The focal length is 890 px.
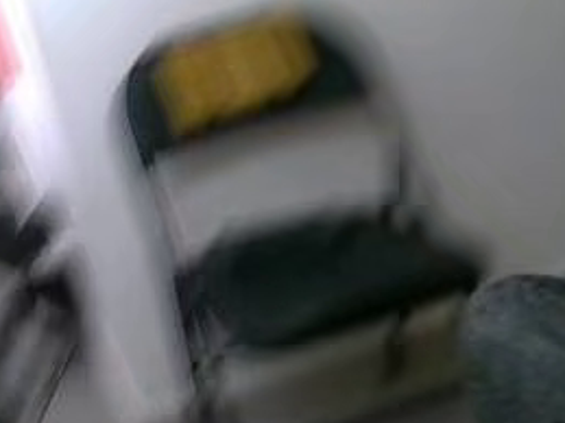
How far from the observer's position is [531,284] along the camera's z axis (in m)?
0.101

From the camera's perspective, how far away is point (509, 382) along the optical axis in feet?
0.309

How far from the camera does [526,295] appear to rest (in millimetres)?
99

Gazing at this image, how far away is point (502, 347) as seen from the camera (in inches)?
3.79

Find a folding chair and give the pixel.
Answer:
(328, 278)
